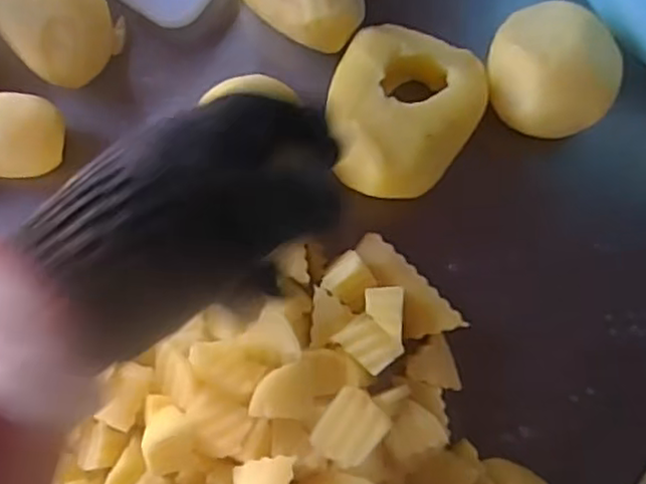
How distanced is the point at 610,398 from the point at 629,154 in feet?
0.441

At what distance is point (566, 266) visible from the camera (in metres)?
0.386

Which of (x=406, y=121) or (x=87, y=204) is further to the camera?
(x=406, y=121)

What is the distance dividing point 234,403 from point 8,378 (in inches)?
7.11

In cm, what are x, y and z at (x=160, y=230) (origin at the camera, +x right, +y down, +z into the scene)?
(-4.6, -0.3, 18.7)

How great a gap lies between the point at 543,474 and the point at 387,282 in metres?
0.133

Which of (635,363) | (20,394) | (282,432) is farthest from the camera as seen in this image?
(635,363)

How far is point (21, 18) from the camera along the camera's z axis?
0.360 m

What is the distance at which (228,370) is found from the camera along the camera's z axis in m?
0.328

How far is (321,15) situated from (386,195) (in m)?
0.102

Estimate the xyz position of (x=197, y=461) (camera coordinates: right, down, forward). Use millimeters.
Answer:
(-62, 108, 334)

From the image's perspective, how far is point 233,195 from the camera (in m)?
0.201

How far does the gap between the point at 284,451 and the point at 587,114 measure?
23.6 cm

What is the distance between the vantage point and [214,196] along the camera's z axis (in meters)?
0.197

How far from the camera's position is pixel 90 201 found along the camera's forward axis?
186 mm

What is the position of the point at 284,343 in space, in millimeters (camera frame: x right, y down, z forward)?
(-19, 50, 332)

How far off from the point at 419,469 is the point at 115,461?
0.154 metres

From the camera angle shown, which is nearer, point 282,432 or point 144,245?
point 144,245

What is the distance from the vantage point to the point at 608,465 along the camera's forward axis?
37.1 cm

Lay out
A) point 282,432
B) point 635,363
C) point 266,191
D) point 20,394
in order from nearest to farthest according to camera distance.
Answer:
point 20,394 < point 266,191 < point 282,432 < point 635,363

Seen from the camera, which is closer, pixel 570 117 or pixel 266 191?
pixel 266 191

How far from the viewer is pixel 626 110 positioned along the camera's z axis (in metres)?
0.388

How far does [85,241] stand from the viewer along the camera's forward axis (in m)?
0.179
